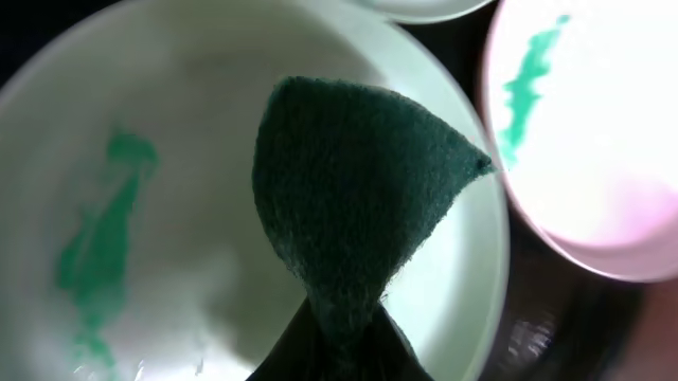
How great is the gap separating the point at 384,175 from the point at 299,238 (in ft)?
0.08

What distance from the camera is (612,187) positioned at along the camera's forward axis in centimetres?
20.0

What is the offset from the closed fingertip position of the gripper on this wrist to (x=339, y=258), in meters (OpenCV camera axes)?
(0.000, -0.019, -0.019)

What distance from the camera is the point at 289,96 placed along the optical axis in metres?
0.08

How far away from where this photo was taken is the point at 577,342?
0.639 feet

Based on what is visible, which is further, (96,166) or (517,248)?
(517,248)

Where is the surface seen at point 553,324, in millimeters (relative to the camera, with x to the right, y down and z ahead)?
(116, 73, 187)

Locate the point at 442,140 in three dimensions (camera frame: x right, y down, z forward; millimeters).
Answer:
(25, -12, 84)

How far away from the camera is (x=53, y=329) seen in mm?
98

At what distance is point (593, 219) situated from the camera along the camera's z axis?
0.19 meters

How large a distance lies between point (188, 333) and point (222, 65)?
0.09 m

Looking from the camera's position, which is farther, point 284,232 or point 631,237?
point 631,237

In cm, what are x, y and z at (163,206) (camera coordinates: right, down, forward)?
(-5.9, 0.5, 11.4)

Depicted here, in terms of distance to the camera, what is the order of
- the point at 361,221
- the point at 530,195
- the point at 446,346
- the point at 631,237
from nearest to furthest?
the point at 361,221 → the point at 446,346 → the point at 530,195 → the point at 631,237

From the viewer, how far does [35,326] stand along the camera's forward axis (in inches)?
3.78

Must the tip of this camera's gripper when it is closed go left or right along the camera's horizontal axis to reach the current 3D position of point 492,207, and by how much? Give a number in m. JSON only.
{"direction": "right", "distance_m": 0.068}

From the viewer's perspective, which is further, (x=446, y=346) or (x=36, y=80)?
(x=446, y=346)

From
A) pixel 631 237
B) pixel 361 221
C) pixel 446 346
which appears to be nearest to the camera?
pixel 361 221

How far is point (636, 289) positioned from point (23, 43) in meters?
0.32

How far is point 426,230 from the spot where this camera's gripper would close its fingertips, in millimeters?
35

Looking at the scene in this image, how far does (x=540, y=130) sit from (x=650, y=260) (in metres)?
0.10

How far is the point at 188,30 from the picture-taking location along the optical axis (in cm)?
10.8

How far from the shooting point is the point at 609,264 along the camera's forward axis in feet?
0.62

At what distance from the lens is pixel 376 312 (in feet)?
0.26

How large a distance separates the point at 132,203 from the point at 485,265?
0.14 meters

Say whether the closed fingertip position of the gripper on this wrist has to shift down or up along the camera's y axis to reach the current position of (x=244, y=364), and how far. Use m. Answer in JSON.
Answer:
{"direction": "down", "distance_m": 0.030}
